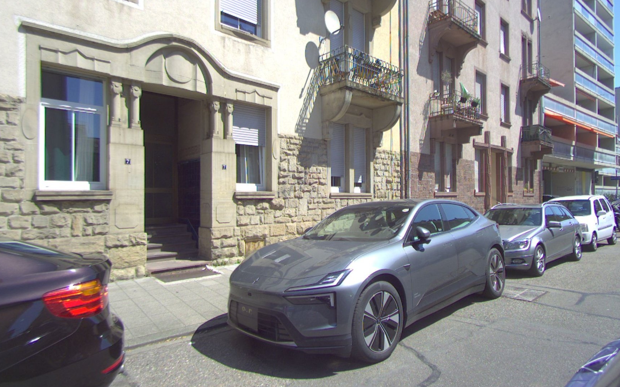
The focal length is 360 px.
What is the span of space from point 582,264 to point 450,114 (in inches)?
272

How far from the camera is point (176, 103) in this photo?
9294 millimetres

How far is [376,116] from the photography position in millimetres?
11413

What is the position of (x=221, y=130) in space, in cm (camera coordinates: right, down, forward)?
(-202, -138, 805)

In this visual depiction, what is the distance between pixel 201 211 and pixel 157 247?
3.87ft

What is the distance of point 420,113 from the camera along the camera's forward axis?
13395 mm

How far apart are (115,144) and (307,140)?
471 cm

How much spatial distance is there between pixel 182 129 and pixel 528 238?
823 cm

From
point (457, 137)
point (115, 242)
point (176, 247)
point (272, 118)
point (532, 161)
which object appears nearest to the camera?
point (115, 242)

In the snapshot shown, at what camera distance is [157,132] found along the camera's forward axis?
8.90m

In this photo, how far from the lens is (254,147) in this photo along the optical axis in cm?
909

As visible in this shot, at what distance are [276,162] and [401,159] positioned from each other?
18.0ft

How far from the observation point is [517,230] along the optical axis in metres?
7.26

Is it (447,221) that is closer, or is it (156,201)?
(447,221)

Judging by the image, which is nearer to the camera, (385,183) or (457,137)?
(385,183)

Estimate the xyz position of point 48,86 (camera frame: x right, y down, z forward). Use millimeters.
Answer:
(-4711, -1856, 6362)

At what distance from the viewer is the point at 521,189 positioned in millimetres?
20389

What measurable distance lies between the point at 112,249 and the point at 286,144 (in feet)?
15.0

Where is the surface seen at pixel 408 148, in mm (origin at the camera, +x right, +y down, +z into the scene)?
(3503, -1549, 12737)

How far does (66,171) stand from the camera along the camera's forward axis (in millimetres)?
6361

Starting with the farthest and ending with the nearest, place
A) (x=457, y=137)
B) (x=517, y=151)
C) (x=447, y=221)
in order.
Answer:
(x=517, y=151)
(x=457, y=137)
(x=447, y=221)

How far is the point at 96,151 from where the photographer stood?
6739 millimetres

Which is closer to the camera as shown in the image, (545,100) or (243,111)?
(243,111)
